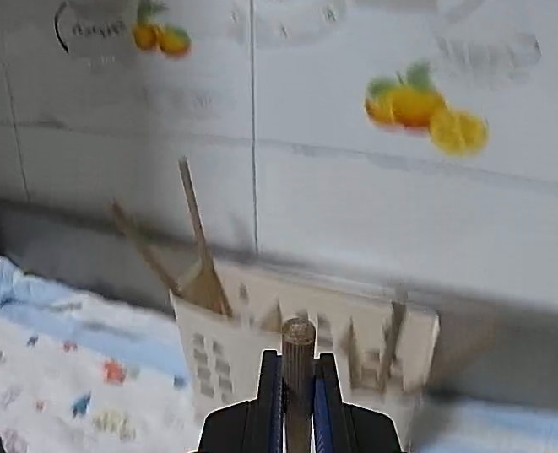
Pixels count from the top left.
Q1. Would you say the surface at x=249, y=198 or the surface at x=502, y=189 is farther from the camera?
[A] the surface at x=249, y=198 [B] the surface at x=502, y=189
A1. A

Q2. the depth at the surface at x=544, y=7?
[A] 55.0 cm [B] 31.9 cm
A2. B

Q3. Measure how far the surface at x=544, y=7 and the surface at x=268, y=157 are from each other.
[A] 12.4 cm [B] 26.7 cm [C] 57.2 cm
A3. B

Q4. From the camera's point of view, is the surface at x=2, y=409 or the surface at x=35, y=149 farther away?
[A] the surface at x=2, y=409 [B] the surface at x=35, y=149
A4. B

Q5. From where this photo was taken, how far away is the surface at x=553, y=327?
[A] 65.6 cm [B] 39.8 cm
A5. B

Q6. What is the distance between the camera and the surface at x=268, y=157?
[A] 46.4 cm [B] 87.8 cm
A6. A

